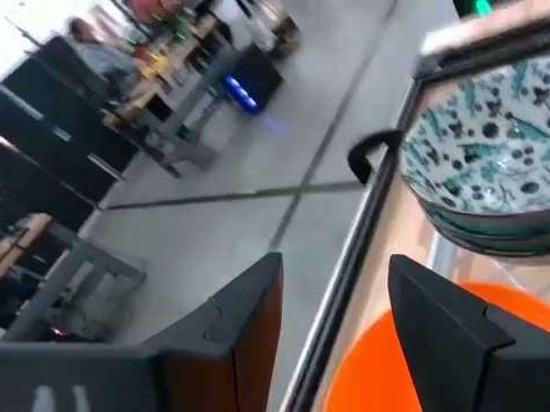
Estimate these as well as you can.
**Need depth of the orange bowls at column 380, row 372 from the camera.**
about 7.4 inches

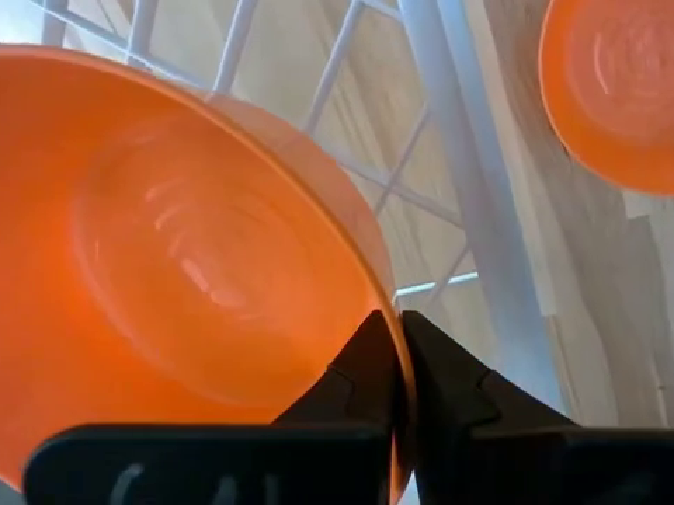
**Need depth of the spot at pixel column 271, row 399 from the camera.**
about 5.7 inches

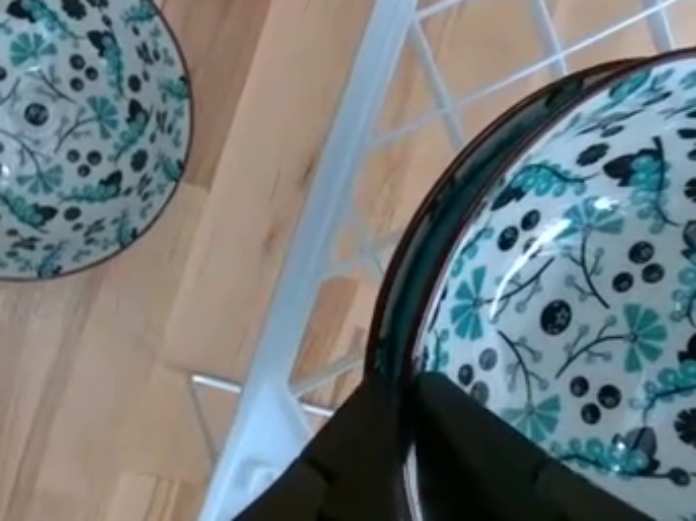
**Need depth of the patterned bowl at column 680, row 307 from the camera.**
about 6.0 inches

